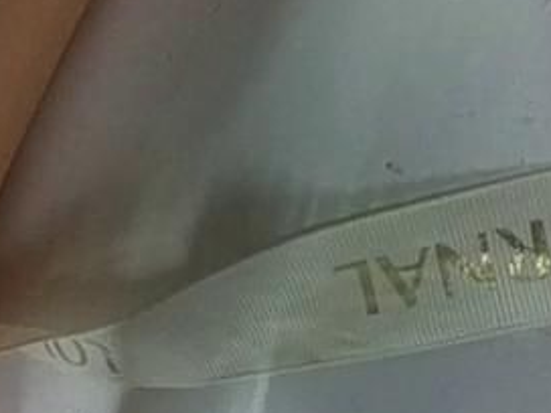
I'd like the distance from the camera to the point at <47, 148>. Use cm.
=> 14.6cm
Is the ribbon @ <529, 266> at less than 14cm from the camera? (yes/no)
=> Yes
Need to know if the point at <35, 233> is further from the camera than the point at <499, 264>. (yes/no)
=> Yes
Camera distance of the point at <521, 102> (cm)?
=> 10.3cm
Distance of the point at <361, 23> from the lens (cm)?
=> 11.3cm
What's the distance to the point at <310, 79> from the camera position (cm)?
=> 11.8cm
what is distance of the point at <193, 359> to the camera
Use cm.
=> 13.2cm
distance the point at <47, 148> and the ribbon @ <529, 266>
Use cm.
=> 10.1cm
